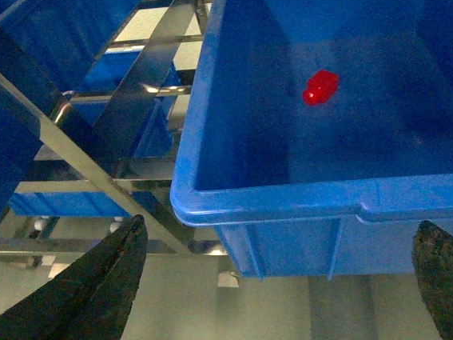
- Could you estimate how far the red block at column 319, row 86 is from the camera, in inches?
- 19.4 in
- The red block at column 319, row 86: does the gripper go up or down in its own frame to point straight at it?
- down
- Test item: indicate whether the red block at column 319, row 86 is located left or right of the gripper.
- right
